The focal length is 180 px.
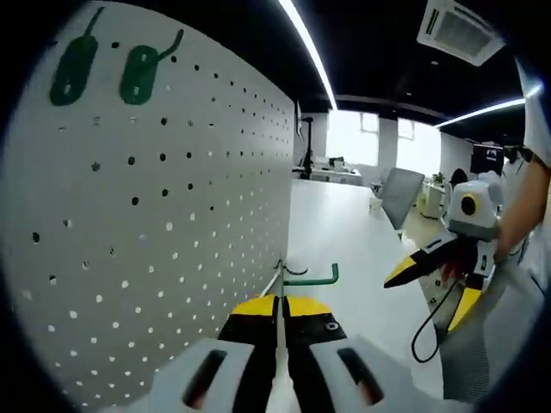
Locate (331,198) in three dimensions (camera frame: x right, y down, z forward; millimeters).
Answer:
(349, -78, 1133)

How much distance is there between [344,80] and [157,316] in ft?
14.686

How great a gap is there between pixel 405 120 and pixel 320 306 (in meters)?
6.230

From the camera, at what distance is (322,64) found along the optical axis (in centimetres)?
212.4

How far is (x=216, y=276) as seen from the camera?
188 mm

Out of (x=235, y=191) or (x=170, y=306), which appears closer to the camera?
(x=170, y=306)

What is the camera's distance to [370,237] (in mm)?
566

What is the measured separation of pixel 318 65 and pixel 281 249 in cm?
302.1

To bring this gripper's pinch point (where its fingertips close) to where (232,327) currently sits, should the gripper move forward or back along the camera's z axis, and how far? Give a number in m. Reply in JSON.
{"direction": "back", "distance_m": 0.057}

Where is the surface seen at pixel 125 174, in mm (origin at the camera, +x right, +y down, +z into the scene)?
(-93, -22, 81)

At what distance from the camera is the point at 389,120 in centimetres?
428.7

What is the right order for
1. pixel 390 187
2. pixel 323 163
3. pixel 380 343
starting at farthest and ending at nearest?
pixel 323 163 → pixel 390 187 → pixel 380 343

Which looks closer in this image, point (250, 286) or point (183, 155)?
point (183, 155)

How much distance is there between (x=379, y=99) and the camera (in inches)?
137.17

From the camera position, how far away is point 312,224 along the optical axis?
2.234 feet

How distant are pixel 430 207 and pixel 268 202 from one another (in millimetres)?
4436

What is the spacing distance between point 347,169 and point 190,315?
3.817 meters

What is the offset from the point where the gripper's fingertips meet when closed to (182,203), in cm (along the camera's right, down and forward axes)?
(-7.4, -5.6, 0.8)

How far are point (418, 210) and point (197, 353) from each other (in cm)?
491.9

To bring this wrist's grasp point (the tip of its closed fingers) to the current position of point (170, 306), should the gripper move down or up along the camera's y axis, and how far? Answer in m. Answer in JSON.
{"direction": "down", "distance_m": 0.035}

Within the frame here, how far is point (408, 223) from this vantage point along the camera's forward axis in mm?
2818

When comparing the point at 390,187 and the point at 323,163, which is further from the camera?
the point at 323,163

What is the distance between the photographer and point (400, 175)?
1.001 meters

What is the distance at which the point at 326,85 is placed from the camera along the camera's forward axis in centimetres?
290.7

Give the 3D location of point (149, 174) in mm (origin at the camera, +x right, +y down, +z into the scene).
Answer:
(-86, -24, 99)

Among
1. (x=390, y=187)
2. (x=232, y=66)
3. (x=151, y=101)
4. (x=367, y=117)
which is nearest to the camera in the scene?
(x=151, y=101)

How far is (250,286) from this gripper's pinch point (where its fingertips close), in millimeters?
173
